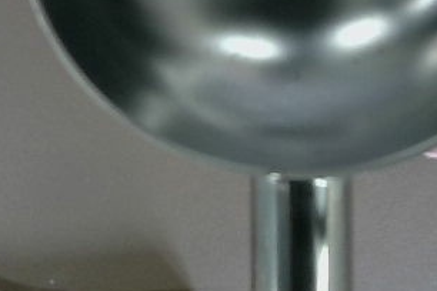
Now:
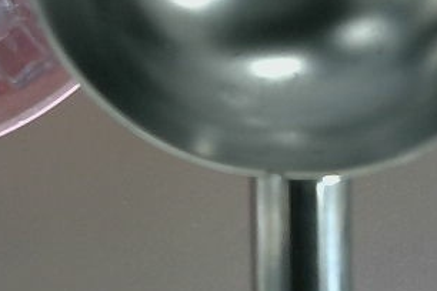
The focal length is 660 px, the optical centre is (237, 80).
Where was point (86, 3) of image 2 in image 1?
moved
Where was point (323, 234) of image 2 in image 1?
moved
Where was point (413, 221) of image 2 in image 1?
out of view
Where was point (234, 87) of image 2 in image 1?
moved
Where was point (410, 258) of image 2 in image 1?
out of view
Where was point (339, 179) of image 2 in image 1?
on the gripper
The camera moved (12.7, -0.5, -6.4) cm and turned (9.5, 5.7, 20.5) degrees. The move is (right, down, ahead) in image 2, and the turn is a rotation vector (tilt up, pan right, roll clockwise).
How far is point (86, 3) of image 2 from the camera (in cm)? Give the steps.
Same point in image 1: it moved, so can't triangulate
Depth by eye: about 12.4 cm
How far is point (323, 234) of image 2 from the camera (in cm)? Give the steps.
Same point in image 1: it moved, so can't triangulate
Depth by eye: about 9.7 cm
